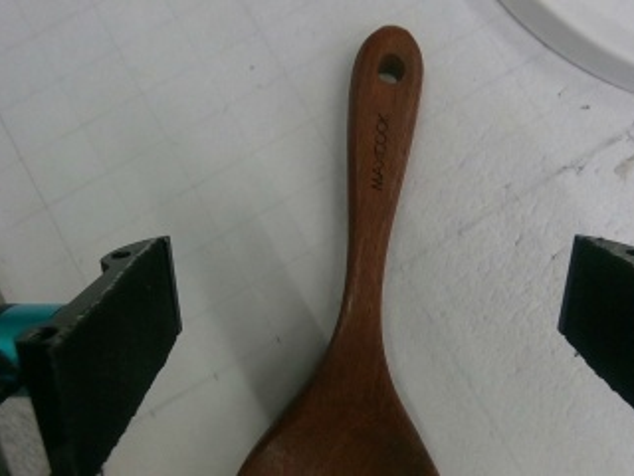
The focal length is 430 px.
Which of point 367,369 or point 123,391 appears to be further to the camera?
point 367,369

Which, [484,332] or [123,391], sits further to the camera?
[484,332]

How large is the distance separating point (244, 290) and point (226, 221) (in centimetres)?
2.4

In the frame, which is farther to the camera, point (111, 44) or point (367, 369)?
point (111, 44)

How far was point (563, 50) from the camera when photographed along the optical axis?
149 millimetres

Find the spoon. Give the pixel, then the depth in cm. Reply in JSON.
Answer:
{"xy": [369, 268], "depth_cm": 13.2}

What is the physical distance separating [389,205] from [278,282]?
1.75 inches

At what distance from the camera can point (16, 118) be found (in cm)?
15.2

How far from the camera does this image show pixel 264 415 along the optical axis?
140mm

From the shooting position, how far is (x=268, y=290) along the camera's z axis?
5.65 inches

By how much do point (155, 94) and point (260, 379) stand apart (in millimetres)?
105

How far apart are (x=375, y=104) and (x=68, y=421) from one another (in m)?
0.12

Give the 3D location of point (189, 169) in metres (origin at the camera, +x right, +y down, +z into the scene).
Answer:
(-0.044, -0.024, 0.149)

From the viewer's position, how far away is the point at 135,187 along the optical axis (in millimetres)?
149

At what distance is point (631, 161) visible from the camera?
0.15m

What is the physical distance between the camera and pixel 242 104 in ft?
0.49

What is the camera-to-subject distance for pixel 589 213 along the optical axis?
146 millimetres

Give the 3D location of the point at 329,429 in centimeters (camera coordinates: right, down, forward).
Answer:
(0.4, 5.7, 12.8)
